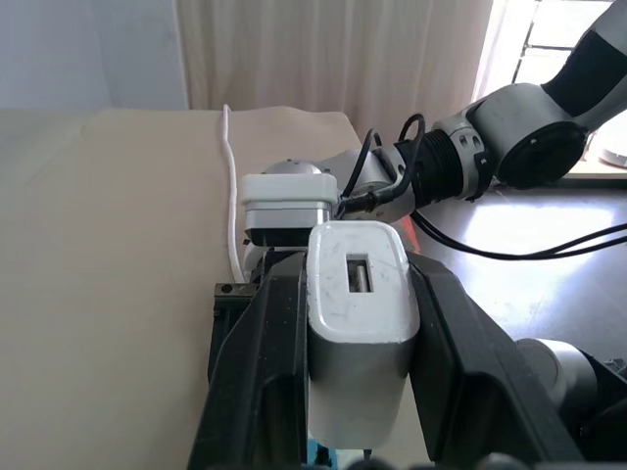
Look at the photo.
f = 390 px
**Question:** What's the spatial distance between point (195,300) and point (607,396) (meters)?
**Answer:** approx. 0.373 meters

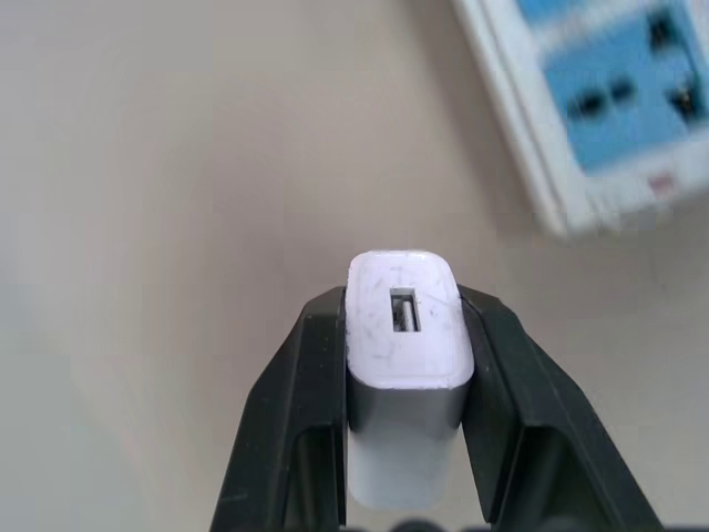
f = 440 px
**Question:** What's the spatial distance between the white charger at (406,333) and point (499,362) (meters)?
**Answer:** approx. 0.016 meters

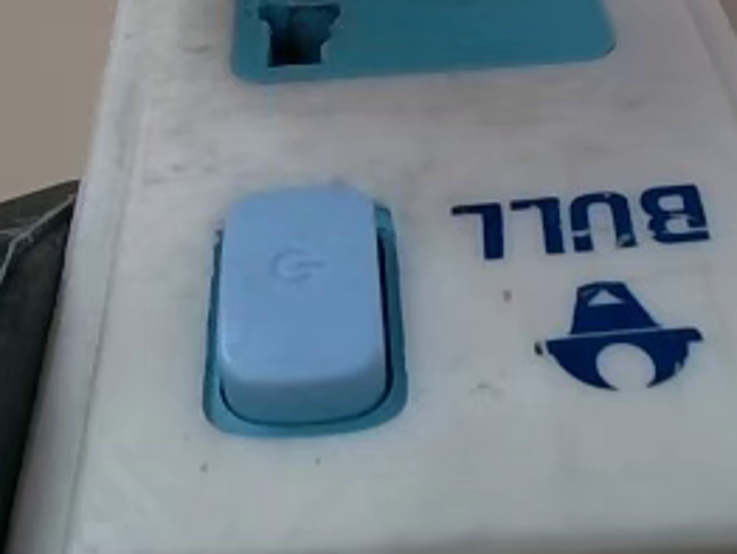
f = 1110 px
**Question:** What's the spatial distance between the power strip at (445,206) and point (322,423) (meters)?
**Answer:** approx. 0.019 meters

